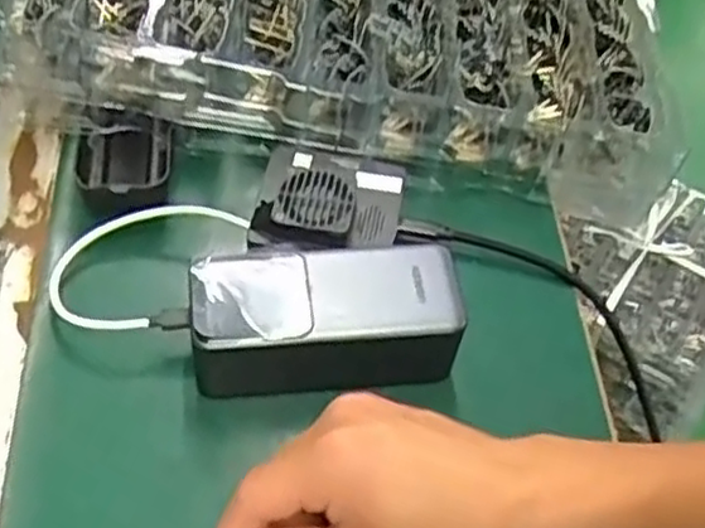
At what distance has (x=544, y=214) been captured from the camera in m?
0.519

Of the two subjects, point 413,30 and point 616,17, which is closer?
point 413,30

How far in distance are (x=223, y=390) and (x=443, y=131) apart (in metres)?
0.199

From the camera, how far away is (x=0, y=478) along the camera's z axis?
0.388 metres

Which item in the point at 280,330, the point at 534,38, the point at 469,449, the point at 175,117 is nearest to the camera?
the point at 469,449

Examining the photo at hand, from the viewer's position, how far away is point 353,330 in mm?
400

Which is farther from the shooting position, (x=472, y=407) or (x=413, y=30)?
(x=472, y=407)

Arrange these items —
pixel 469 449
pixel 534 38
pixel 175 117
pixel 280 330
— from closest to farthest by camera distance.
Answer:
pixel 469 449 < pixel 280 330 < pixel 175 117 < pixel 534 38

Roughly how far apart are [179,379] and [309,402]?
0.065 meters

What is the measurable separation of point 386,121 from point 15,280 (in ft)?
0.727

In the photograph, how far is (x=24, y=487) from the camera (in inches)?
15.27

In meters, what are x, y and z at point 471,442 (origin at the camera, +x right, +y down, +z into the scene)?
(0.047, 0.071, 0.338)

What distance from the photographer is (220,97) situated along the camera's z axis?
1.559 feet

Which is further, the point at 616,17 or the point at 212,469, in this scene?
the point at 616,17

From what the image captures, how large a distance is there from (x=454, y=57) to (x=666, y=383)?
0.646 meters

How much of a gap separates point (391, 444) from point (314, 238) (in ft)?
0.500

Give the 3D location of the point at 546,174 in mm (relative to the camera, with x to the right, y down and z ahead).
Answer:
(111, -51, 501)

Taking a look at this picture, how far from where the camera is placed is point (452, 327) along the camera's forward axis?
40.6 cm

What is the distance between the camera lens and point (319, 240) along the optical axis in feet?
1.442

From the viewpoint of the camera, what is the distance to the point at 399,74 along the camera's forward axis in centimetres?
49.6

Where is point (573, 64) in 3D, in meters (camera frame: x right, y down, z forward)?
(0.134, -0.121, 0.535)

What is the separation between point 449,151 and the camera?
487 millimetres

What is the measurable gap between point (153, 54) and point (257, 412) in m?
0.202
